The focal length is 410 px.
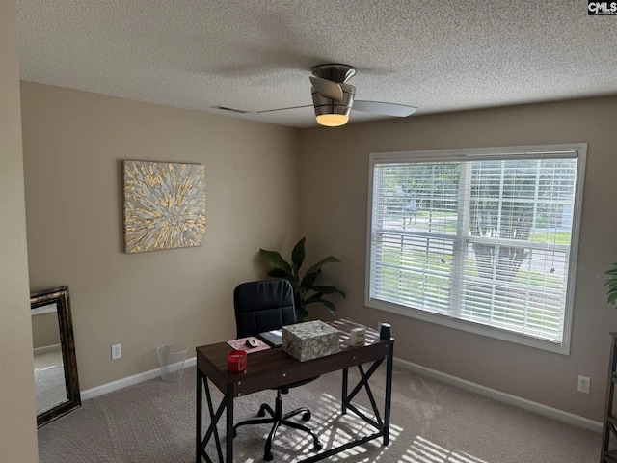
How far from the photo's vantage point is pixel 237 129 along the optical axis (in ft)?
13.4

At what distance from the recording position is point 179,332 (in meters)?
3.83

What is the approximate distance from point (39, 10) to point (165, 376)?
2.94 m

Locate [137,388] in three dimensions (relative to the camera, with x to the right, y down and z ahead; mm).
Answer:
(-1438, 1317, 3479)

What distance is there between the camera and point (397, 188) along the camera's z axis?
3.95 meters

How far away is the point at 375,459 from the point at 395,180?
93.6 inches

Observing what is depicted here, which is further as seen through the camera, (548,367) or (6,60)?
(548,367)

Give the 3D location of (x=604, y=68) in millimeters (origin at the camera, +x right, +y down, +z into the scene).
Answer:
(1540, -844, 2150)

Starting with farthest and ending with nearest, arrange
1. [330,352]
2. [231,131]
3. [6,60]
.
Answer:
[231,131] > [330,352] > [6,60]

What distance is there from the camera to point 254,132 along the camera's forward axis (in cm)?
423

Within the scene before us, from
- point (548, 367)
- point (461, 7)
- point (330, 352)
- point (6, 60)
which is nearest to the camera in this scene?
point (6, 60)

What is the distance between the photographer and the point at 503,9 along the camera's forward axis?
1.49 metres

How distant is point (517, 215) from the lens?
324cm

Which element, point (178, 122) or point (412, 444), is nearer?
point (412, 444)

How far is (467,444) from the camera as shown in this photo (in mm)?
2799

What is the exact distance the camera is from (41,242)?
2.96 m

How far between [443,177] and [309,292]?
6.46 ft

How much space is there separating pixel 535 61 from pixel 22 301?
2.32m

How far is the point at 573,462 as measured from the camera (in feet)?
8.59

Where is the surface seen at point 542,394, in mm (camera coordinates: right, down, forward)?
(1804, 1261, 3193)

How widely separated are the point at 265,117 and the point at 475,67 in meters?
2.22

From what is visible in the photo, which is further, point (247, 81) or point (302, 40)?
point (247, 81)

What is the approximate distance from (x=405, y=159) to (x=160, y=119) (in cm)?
219
